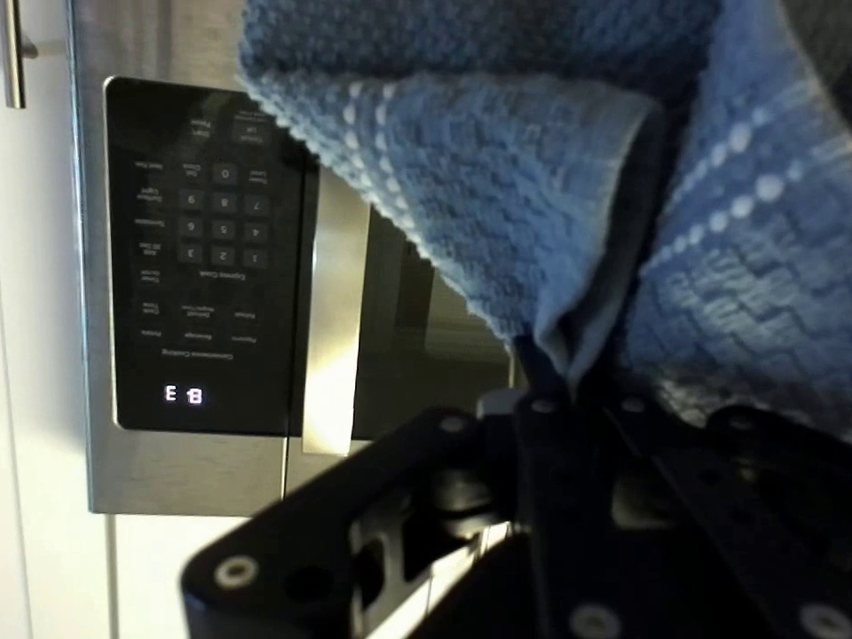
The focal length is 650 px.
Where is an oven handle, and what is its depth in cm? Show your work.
Pixel: (342, 207)
Endpoints: (309, 310), (361, 314)
Apparent size = sqrt((361 - 309)^2 + (314 - 310)^2) = 52 px
True size: about 3.8 cm
Depth = focal length * true size / apparent size = 650 * 3.8 / 52 = 47.5 cm
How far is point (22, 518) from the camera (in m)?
0.591
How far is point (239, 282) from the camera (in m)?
0.476
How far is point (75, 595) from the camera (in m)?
0.628
